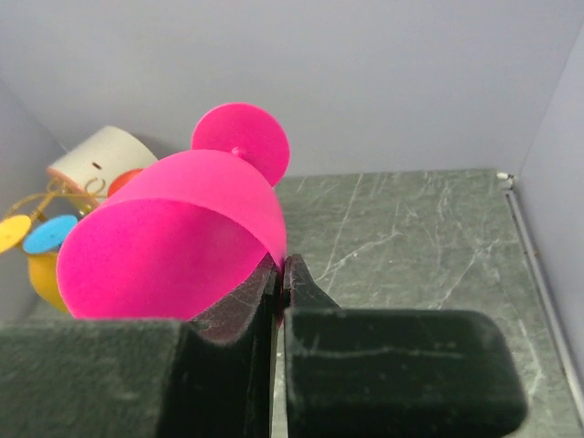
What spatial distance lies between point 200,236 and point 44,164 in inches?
38.88

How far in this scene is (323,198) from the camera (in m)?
0.923

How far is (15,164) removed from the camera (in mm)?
863

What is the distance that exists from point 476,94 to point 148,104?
73.1cm

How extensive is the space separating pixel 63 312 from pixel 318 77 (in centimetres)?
79.0

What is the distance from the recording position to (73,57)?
767mm

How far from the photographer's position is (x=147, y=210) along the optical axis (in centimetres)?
16.7

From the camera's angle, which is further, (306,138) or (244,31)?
(306,138)

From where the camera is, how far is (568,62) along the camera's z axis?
25.37 inches

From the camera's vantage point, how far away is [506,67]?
2.222 ft

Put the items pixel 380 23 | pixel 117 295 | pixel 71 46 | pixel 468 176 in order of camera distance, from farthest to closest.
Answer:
pixel 468 176 > pixel 71 46 > pixel 380 23 > pixel 117 295

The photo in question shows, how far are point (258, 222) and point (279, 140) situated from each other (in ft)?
0.496

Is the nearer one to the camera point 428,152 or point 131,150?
point 131,150

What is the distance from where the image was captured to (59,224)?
51.7 cm

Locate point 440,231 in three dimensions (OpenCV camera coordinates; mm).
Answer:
(317, 33, 802)

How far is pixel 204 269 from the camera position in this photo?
180mm

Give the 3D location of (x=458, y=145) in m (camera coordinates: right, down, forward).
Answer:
(0.378, -0.168, 0.846)

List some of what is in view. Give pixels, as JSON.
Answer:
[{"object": "pink wine glass", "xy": [173, 237]}]
